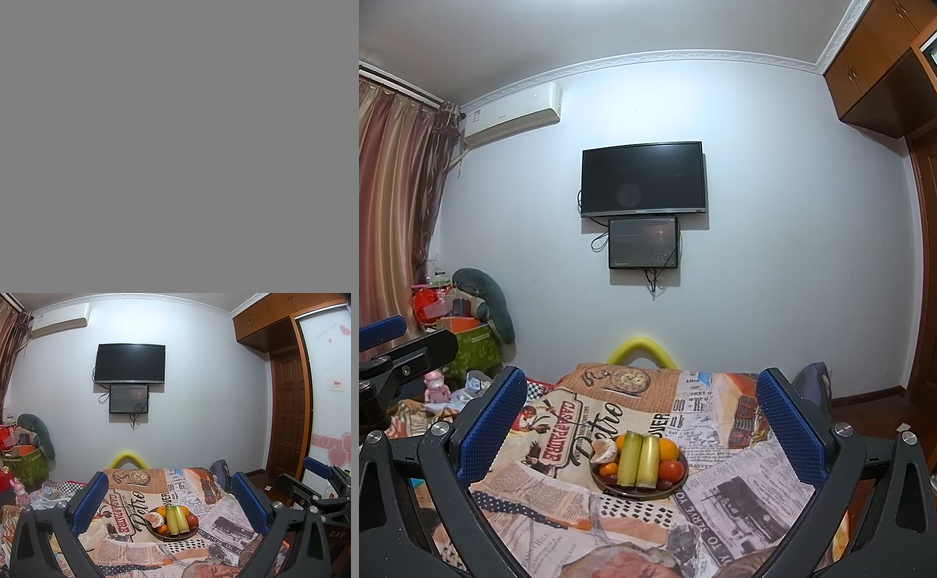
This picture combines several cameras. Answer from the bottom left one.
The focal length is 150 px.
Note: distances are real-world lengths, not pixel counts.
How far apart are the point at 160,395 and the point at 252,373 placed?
143.7 centimetres

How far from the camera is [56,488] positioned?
23.61 inches

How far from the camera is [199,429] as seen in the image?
1.74 m

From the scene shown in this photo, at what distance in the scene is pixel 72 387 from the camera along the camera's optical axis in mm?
1247

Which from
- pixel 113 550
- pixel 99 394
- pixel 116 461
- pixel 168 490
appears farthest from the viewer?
pixel 116 461

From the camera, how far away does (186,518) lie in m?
0.46

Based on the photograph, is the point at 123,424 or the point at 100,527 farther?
the point at 123,424

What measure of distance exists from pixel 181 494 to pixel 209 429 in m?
1.19

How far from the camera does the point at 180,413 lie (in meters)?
1.64

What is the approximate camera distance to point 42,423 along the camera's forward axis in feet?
3.60

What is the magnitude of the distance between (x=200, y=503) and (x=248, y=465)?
1785 mm

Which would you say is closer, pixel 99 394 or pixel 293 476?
pixel 99 394

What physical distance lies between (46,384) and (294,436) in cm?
319.5

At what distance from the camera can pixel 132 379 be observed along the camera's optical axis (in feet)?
4.46

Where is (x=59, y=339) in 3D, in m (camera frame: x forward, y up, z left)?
(1.069, 1.128, 1.366)

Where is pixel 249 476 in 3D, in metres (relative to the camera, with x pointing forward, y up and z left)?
(2.127, -0.662, -1.198)

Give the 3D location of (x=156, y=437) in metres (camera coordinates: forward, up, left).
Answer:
(1.604, -0.020, 0.204)

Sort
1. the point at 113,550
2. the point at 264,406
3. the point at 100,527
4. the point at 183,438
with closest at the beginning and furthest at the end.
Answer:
the point at 113,550 < the point at 100,527 < the point at 183,438 < the point at 264,406

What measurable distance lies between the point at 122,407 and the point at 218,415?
112.3cm

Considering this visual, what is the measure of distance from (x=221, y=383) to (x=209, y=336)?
25.70 inches

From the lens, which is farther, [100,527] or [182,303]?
[182,303]

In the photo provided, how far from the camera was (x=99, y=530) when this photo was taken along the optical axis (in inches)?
15.01

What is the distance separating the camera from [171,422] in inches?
63.92
